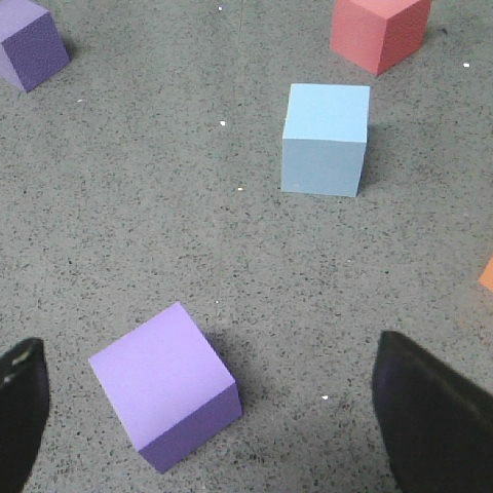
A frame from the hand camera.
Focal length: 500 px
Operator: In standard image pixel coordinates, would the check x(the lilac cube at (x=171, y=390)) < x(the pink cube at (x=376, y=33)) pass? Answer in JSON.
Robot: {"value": "yes"}
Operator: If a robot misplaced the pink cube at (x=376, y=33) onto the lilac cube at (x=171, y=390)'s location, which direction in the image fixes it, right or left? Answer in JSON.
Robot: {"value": "right"}
